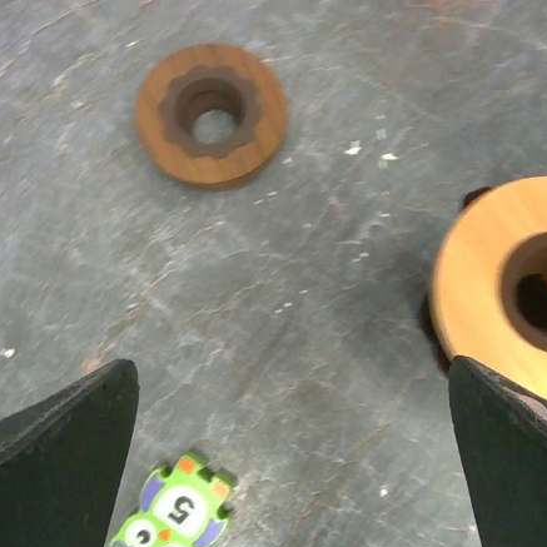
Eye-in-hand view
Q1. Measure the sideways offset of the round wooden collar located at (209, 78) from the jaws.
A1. Left: 54mm.

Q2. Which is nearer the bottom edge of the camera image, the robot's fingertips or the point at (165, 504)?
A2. The point at (165, 504).

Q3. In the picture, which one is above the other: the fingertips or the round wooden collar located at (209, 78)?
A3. The round wooden collar located at (209, 78).

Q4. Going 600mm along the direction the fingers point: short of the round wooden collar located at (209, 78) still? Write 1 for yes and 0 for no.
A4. 0

